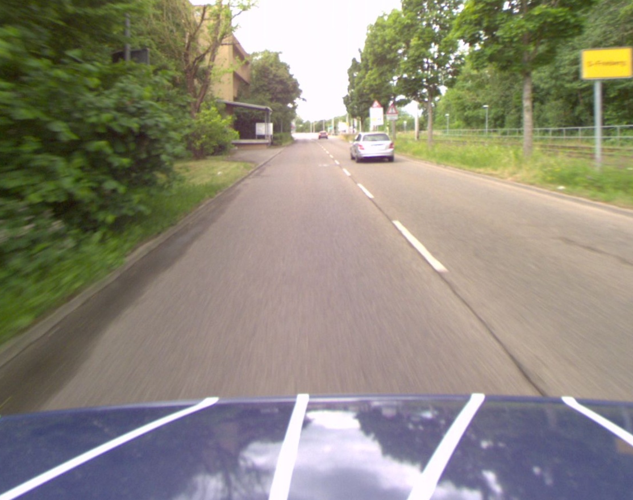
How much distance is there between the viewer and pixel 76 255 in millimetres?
6318

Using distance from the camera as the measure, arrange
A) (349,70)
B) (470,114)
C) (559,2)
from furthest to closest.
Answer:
(470,114), (349,70), (559,2)

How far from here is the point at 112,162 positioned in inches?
256

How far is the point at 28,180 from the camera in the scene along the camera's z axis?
16.4ft

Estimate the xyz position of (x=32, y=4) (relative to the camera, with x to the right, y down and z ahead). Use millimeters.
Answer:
(-3734, -3157, 6160)

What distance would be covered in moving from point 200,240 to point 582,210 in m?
7.03

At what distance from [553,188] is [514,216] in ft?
10.1

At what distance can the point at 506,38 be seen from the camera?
1352 centimetres

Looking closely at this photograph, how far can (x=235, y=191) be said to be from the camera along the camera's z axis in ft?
47.4

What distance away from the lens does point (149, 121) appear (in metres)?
6.84

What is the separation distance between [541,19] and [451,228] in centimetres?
867

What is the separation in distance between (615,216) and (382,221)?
3.80 metres

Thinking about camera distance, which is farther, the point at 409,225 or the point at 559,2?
the point at 559,2

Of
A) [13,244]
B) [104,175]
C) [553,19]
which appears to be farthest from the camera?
[553,19]

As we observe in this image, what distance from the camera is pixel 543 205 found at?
1050 cm

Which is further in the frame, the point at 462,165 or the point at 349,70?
the point at 349,70

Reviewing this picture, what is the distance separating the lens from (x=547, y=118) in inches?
1774

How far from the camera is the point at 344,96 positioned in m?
64.3

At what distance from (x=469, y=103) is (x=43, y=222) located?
63.0 meters

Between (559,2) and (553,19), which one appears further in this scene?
(559,2)

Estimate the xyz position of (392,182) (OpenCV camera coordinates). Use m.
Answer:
(2.24, -2.03, 15.40)

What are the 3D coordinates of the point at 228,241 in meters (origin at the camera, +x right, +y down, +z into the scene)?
(-1.39, -0.16, 8.20)

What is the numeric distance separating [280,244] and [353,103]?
190ft
